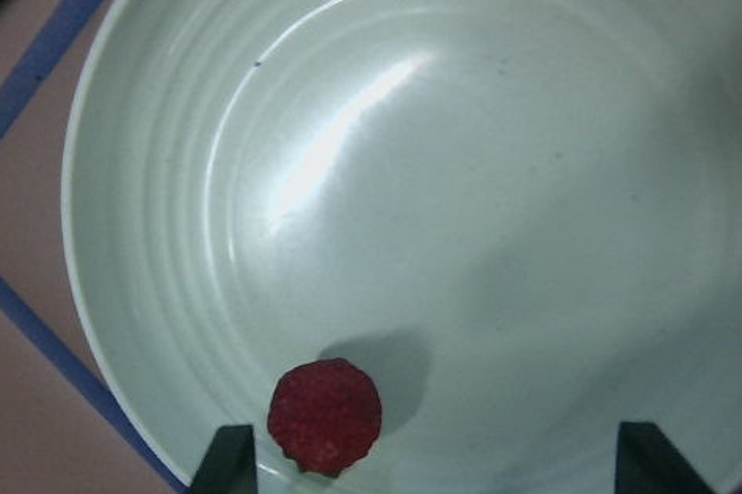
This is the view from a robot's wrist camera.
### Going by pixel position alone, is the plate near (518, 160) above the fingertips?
Yes

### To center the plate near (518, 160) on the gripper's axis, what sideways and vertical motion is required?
Right 2.2 cm and up 6.2 cm

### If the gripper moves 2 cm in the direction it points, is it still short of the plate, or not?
Yes

